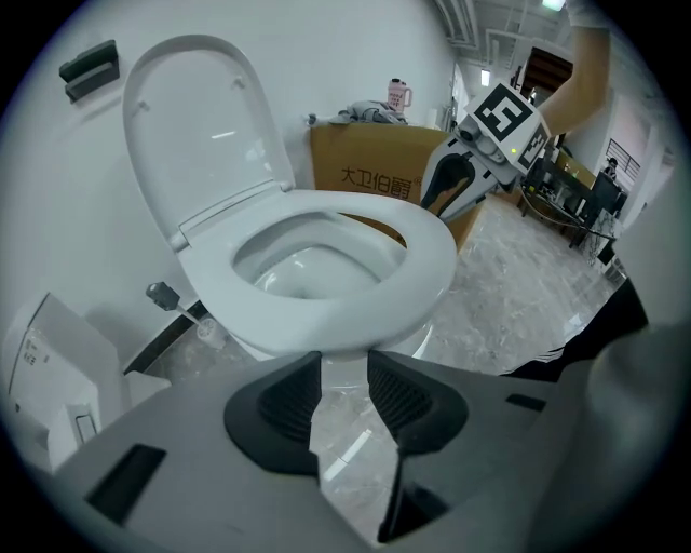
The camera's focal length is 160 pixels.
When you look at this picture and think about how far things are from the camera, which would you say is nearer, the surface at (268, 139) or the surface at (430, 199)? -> The surface at (430, 199).
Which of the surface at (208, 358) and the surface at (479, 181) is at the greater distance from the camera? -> The surface at (208, 358).
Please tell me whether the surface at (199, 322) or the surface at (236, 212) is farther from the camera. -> The surface at (199, 322).
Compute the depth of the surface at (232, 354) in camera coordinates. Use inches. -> 21.1 in.
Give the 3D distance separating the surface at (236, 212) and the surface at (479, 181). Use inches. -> 19.9 in.
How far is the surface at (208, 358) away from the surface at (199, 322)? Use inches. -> 6.2 in.
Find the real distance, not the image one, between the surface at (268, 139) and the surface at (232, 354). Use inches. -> 30.1 in.
